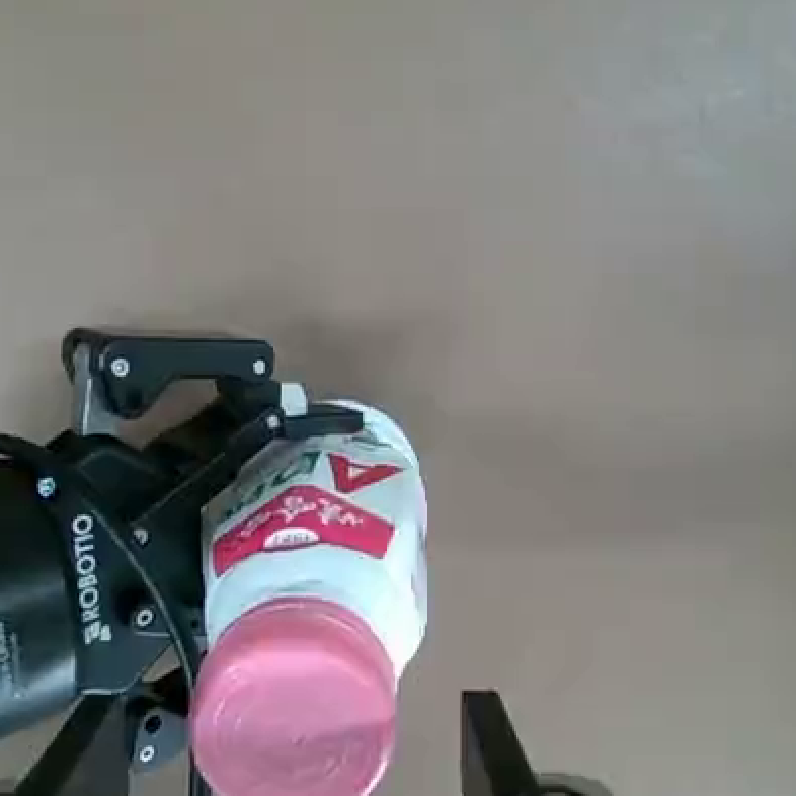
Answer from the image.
Query: pointing at the pink cap at (294, 707): required horizontal and vertical move
Reply in plain English.
Result: Aiming the tool tip at the pink cap at (294, 707) without moving forward requires 0.0 cm left and 0.4 cm up.
Query: What's the depth of the pink cap at (294, 707) in this frame? Reply in plain English.
Result: Measured from the camera, the pink cap at (294, 707) is 14.9 cm away.
